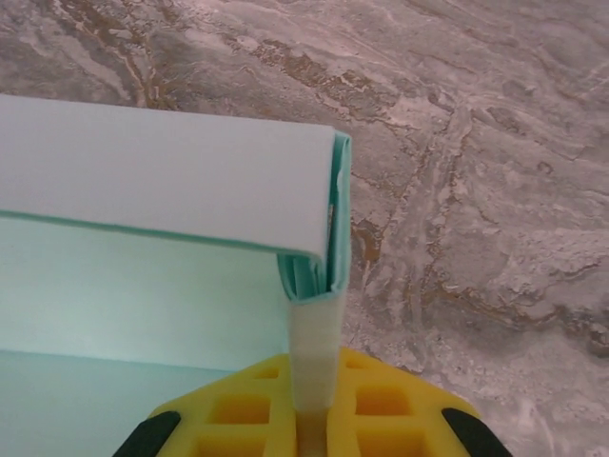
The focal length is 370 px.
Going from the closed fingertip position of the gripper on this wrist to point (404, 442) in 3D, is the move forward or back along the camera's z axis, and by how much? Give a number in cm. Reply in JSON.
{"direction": "back", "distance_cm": 3.4}

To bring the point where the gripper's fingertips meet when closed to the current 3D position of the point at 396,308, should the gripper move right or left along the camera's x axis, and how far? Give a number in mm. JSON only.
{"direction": "right", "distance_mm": 60}

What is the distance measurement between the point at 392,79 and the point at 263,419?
0.990ft

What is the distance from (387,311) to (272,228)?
0.668ft

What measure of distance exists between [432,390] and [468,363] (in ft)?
0.674

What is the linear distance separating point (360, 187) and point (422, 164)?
0.058 meters

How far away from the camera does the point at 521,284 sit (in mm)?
274

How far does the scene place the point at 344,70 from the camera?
304 mm

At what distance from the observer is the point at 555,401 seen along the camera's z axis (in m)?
0.250

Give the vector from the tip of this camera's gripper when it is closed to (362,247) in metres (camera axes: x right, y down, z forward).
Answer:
(0.038, -0.023, 0.165)

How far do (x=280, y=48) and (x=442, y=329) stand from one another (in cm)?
24.7

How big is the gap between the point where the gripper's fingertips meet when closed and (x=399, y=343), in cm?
16.6

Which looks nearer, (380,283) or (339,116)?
(380,283)

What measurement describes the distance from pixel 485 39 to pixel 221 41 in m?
0.246

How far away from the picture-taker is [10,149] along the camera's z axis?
66 mm

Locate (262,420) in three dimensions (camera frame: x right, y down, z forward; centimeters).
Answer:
(-0.8, 3.7, 7.1)

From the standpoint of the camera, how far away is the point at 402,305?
25.1cm

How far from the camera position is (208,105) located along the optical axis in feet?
0.888

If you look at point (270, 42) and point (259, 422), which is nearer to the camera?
point (259, 422)

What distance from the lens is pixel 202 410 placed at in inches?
2.58

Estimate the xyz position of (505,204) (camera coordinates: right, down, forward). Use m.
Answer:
(0.159, -0.020, 0.294)

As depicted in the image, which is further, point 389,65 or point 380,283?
point 389,65

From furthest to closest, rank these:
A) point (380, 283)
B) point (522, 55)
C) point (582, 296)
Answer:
point (522, 55), point (582, 296), point (380, 283)

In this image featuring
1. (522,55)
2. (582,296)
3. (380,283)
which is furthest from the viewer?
(522,55)

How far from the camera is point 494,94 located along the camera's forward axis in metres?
0.328

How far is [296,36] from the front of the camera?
0.306 m

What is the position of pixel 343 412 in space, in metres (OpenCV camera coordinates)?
(0.006, 0.032, 0.063)
